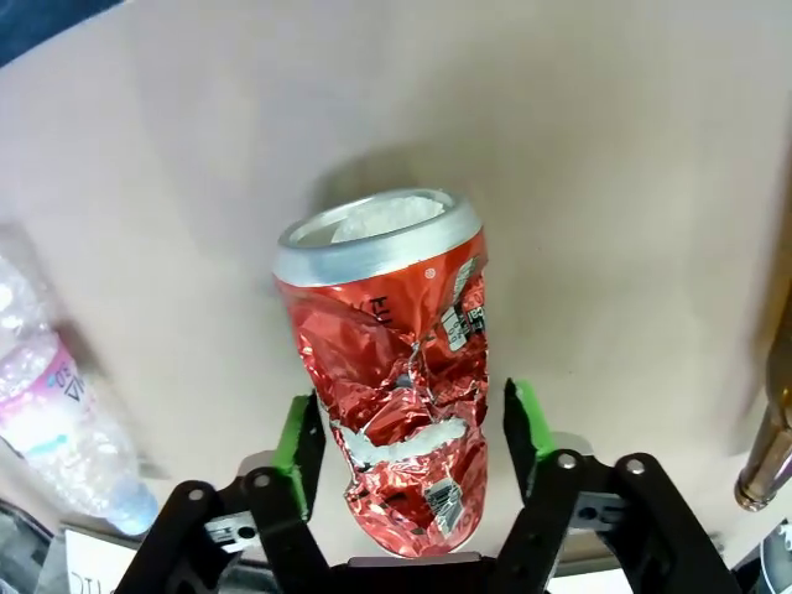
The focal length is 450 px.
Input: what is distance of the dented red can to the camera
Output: roughly 109 mm
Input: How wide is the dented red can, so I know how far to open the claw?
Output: roughly 48 mm
